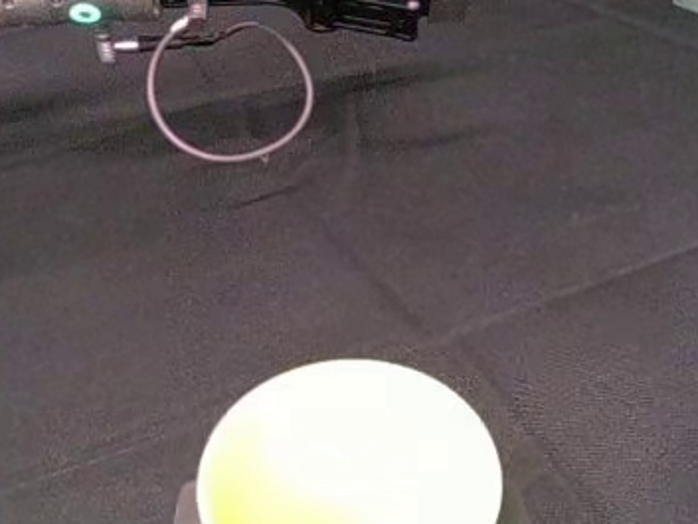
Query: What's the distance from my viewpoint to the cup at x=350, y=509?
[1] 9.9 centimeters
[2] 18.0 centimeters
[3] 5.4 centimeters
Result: [2] 18.0 centimeters
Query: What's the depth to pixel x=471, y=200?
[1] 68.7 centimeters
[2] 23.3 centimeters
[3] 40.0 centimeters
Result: [3] 40.0 centimeters
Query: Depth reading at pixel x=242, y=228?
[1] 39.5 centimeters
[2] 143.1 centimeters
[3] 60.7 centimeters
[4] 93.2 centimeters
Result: [1] 39.5 centimeters
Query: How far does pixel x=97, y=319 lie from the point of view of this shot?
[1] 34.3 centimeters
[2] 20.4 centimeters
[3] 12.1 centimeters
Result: [1] 34.3 centimeters
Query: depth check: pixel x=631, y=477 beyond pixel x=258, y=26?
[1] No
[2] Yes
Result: [1] No
